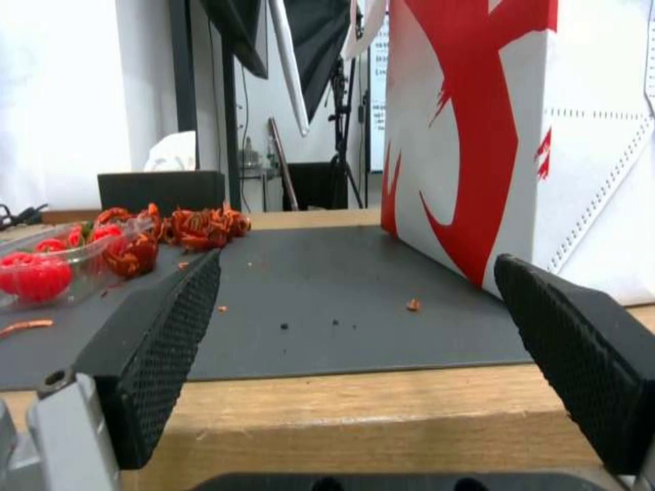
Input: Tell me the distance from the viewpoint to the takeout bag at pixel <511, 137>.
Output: Roughly 21.6 centimeters.
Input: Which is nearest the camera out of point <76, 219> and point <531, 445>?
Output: Point <531, 445>.
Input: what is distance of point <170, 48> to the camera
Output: Roughly 95.1 centimeters.
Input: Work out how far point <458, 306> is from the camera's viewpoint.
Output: Roughly 21.9 centimeters.
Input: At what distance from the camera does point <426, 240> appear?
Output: Roughly 33.5 centimeters.
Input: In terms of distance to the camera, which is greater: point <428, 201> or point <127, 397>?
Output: Point <428, 201>.
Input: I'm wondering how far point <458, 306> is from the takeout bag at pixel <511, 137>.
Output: Roughly 9.1 centimeters.
